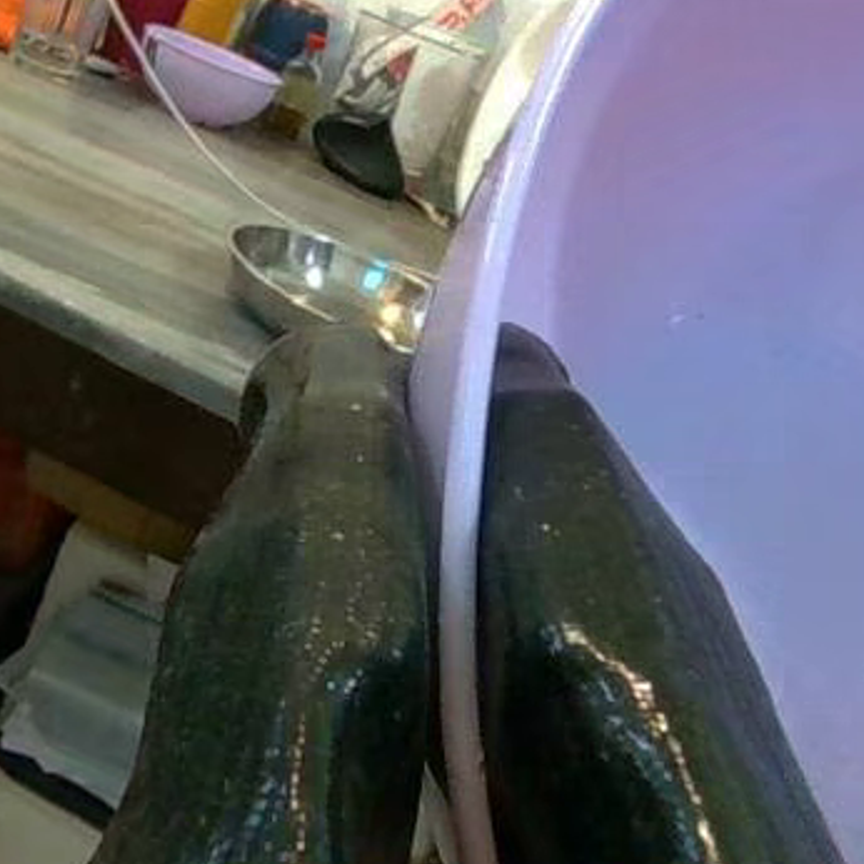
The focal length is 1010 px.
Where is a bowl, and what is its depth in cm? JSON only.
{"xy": [218, 86], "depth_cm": 90.7}
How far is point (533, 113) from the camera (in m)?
0.076
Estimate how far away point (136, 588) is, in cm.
99.7
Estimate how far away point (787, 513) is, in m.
0.127
